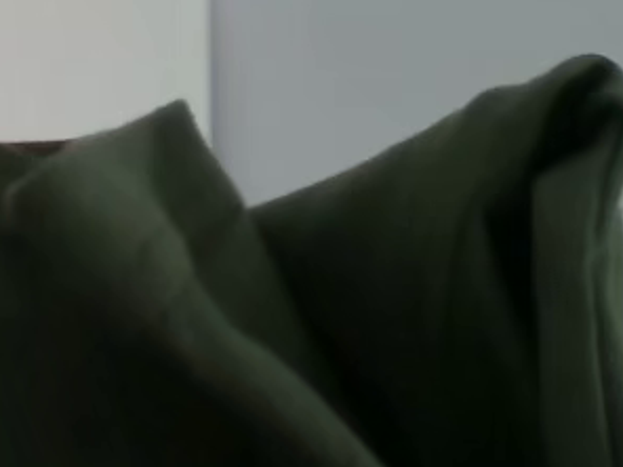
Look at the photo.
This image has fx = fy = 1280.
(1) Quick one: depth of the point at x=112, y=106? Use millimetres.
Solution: 673
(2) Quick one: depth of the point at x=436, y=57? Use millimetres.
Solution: 950
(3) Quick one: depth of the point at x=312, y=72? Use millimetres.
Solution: 964
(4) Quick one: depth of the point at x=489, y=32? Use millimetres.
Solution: 954
